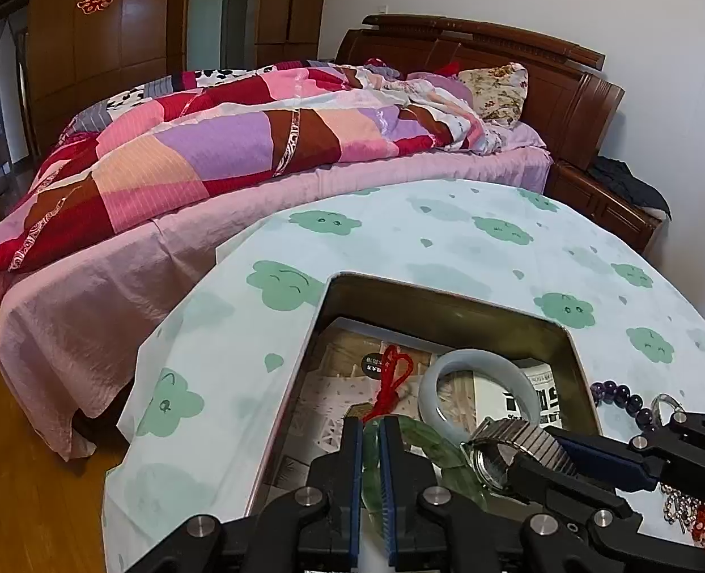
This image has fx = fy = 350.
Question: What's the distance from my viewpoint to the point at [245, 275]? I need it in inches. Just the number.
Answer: 9.6

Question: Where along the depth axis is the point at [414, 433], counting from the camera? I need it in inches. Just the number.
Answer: 5.5

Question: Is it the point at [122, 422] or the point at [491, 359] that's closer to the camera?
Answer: point at [491, 359]

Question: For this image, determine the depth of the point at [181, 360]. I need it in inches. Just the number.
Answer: 7.2

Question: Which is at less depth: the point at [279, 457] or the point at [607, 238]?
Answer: point at [279, 457]

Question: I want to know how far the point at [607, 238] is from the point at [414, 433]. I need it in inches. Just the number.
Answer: 16.6

